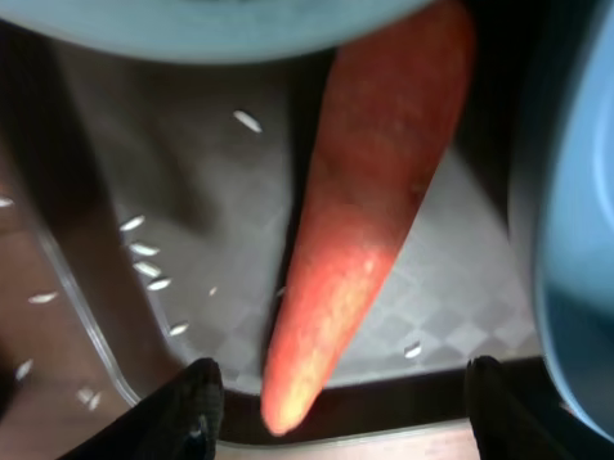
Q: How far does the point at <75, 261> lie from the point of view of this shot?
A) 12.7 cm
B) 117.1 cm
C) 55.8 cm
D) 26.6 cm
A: A
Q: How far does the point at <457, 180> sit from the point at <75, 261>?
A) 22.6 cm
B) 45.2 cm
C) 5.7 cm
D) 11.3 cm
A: D
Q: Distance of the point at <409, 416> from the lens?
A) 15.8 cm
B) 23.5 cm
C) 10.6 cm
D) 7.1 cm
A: A
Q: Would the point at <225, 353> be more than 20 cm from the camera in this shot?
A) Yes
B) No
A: B
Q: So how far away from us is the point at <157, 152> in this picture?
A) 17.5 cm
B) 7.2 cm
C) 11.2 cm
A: C
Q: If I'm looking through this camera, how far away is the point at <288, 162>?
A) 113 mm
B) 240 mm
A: A
